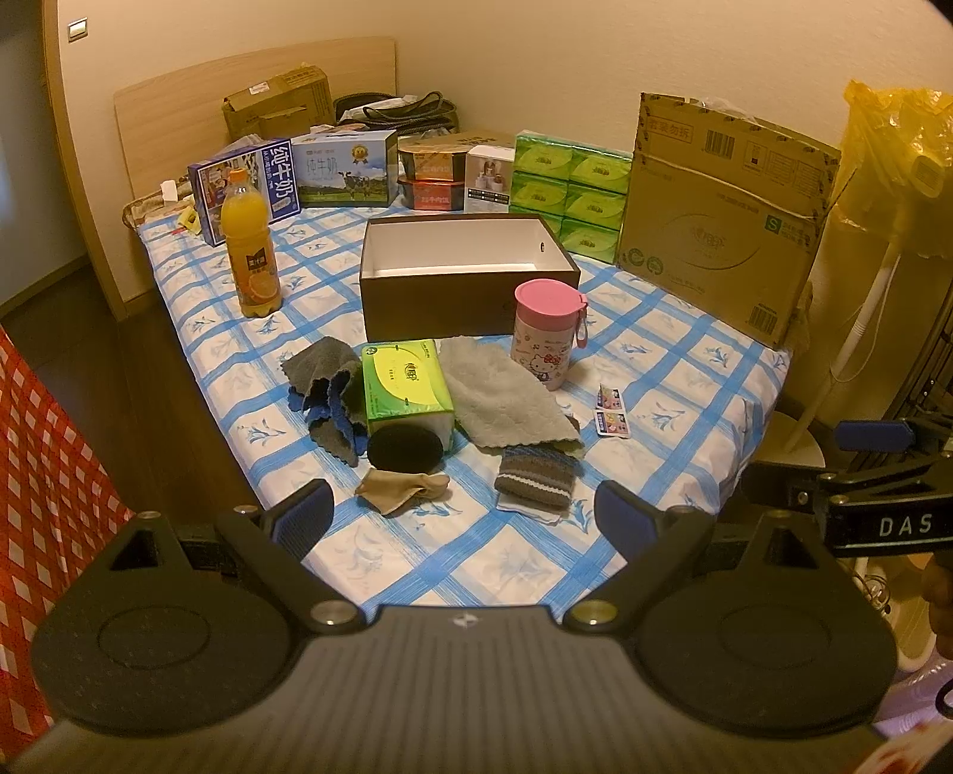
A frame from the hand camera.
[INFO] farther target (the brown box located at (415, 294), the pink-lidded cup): the brown box
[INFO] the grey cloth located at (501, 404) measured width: 5 inches
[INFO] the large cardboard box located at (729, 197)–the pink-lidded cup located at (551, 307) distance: 18 inches
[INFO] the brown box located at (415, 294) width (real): 14 inches
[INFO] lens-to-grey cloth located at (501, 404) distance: 22 inches
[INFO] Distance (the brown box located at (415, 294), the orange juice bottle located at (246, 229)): 13 inches
